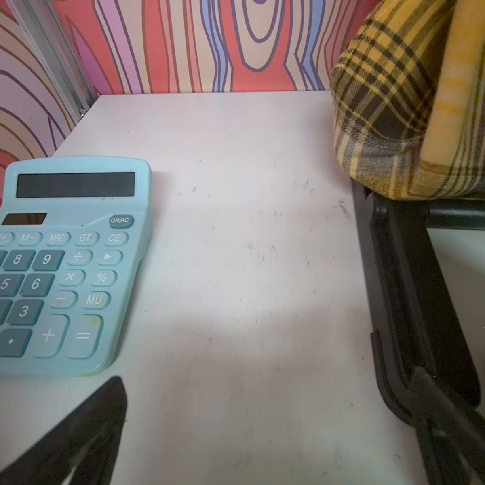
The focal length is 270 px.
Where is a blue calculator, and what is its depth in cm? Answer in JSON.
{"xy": [33, 314], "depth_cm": 17.0}
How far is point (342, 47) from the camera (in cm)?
36.1
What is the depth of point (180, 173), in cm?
27.5
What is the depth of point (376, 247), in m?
0.185
